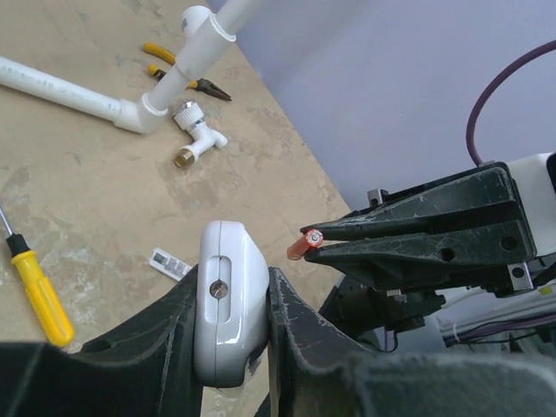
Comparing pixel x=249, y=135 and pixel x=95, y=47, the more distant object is pixel x=249, y=135.
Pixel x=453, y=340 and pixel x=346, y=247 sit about 722 mm from each other.
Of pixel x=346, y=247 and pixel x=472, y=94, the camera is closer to pixel x=346, y=247.
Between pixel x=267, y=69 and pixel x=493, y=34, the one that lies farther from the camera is pixel x=267, y=69.
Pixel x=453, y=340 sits 804 mm from the camera.
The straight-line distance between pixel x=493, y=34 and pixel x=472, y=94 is 97 mm.
